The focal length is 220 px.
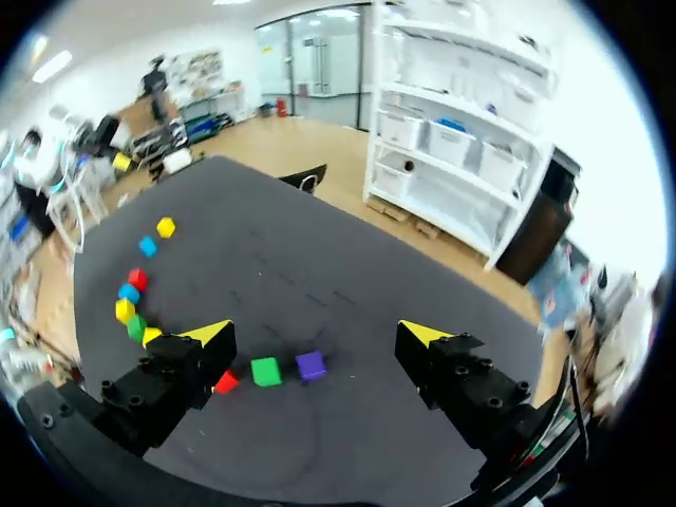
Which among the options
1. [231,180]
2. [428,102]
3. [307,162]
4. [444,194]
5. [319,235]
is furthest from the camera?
[307,162]

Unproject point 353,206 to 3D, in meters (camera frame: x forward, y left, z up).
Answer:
(1.808, -0.234, 0.331)

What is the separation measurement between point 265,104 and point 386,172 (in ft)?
12.96

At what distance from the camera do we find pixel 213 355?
8.1cm

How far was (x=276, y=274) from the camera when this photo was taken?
373 mm

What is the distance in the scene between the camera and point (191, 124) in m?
3.00

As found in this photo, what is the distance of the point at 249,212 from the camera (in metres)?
0.50

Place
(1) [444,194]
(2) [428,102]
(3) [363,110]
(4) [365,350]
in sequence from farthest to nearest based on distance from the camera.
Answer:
(3) [363,110] > (1) [444,194] > (2) [428,102] > (4) [365,350]

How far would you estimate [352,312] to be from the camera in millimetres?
324

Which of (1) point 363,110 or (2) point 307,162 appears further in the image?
(1) point 363,110

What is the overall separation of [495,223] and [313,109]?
142.14 inches

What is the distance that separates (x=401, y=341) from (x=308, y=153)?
2.76 m

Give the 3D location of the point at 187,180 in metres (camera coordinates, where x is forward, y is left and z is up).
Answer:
(0.638, 0.470, 0.229)

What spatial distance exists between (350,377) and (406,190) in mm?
1489

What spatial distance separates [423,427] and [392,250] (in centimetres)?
31.1

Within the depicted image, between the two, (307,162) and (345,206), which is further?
(307,162)

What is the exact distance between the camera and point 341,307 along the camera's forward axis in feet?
1.08

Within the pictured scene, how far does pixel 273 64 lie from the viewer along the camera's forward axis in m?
3.28

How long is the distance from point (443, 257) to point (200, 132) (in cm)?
399.2

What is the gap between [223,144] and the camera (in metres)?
3.02

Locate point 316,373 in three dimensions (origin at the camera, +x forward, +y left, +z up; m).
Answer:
(0.233, 0.010, -0.149)

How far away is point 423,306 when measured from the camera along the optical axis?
326 mm

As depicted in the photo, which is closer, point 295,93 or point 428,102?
point 428,102
